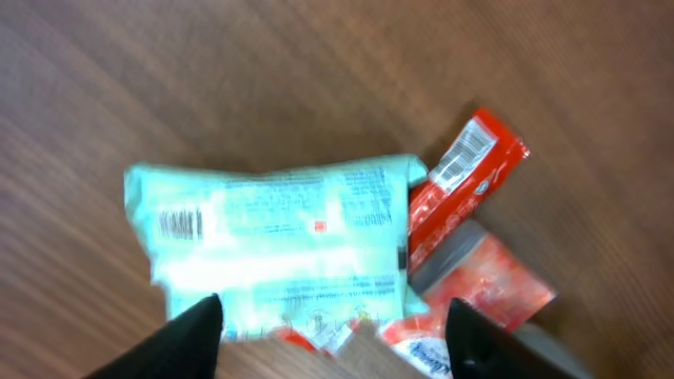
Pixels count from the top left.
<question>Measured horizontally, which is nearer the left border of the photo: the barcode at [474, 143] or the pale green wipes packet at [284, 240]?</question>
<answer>the pale green wipes packet</answer>
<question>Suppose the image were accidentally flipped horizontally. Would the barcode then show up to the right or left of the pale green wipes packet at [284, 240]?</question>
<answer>left</answer>
